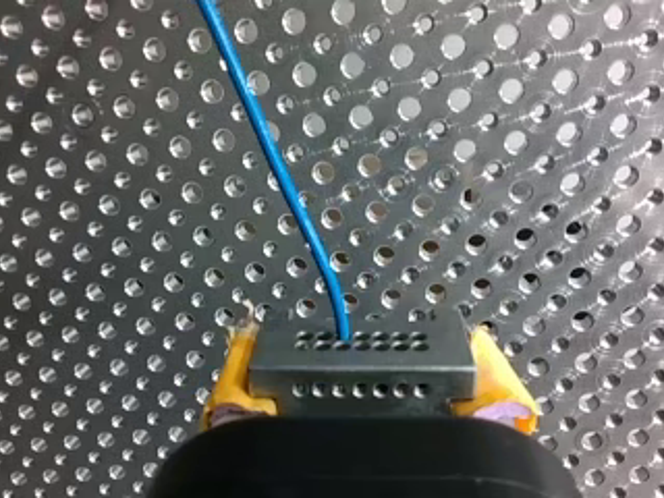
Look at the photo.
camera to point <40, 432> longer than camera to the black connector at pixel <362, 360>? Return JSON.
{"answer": true}
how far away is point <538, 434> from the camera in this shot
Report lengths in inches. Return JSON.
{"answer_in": 11.3}
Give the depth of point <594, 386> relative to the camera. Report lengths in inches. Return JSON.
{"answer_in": 10.8}
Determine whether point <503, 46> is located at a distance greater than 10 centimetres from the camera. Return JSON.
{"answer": true}
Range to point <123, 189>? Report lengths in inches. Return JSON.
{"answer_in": 11.2}
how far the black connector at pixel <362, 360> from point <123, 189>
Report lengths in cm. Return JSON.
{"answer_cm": 20.3}
